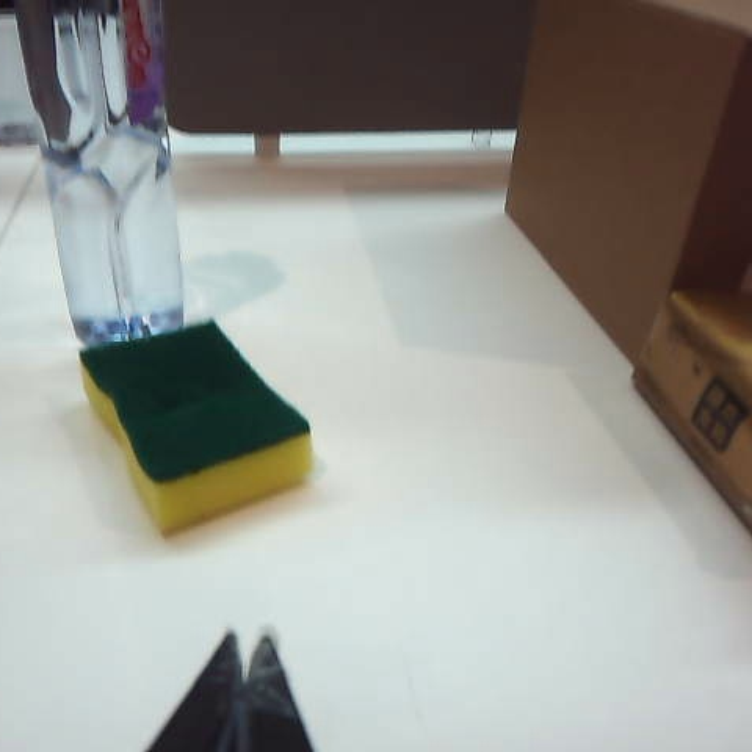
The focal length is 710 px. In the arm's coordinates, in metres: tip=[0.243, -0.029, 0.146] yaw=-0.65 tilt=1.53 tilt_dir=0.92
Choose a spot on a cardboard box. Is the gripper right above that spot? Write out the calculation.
Cardboard box: at (647, 174)
Spot straight below the gripper: below the image
Gap right in the image ~ 0.176 m
Gap up in the image ~ 0.304 m
Image right, in the arm's axes = (cos(yaw), sin(yaw)) = (cos(-0.65), sin(-0.65)) = (0.796, -0.605)
Image up, in the arm's axes = (-sin(yaw), cos(yaw)) = (0.605, 0.796)
Move = gap right * image right + gap up * image up = 0.176 * (0.796, -0.605) + 0.304 * (0.605, 0.796) = (0.324, 0.136) m
New position = tip + move = (0.243, -0.029) + (0.324, 0.136) = (0.567, 0.107) m
Length of the move = sqrt(0.324**2 + 0.136**2) = 0.351 m
Lined up (within 0.02 m)? 0.351 >= 0.02, so no
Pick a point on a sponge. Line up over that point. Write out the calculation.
Sponge: at (198, 423)
Spot straight below the gripper: below the image
Gap right in the image ~ -0.042 m
Gap up in the image ~ 0.179 m
Image right, in the arm's axes = (cos(yaw), sin(yaw)) = (cos(-0.65), sin(-0.65)) = (0.796, -0.605)
Image up, in the arm's axes = (-sin(yaw), cos(yaw)) = (0.605, 0.796)
Move = gap right * image right + gap up * image up = -0.042 * (0.796, -0.605) + 0.179 * (0.605, 0.796) = (0.075, 0.168) m
New position = tip + move = (0.243, -0.029) + (0.075, 0.168) = (0.318, 0.139) m
Length of the move = sqrt(0.075**2 + 0.168**2) = 0.184 m
Lined up before moving (within 0.02 m)? 0.184 >= 0.02, so no
